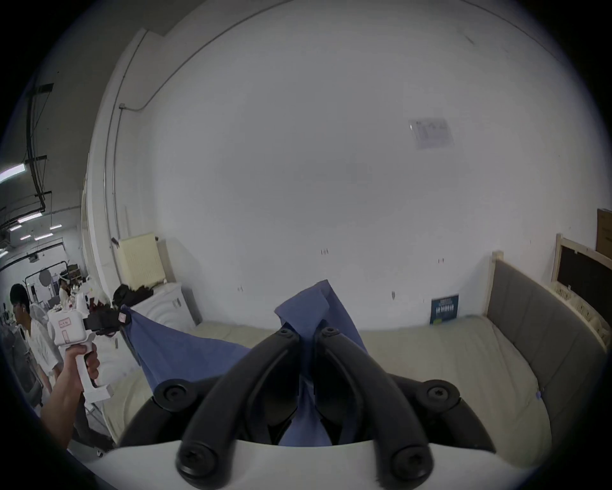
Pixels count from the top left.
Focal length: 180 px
[request] Give me the depth of point 324,171.
[reply] 85.9 cm
[request] I need to know which is nearer the camera, point 280,181 or point 166,159.
[reply] Point 280,181
[request] Looking at this photo, what's the depth of point 345,164?
[reply] 81.7 cm
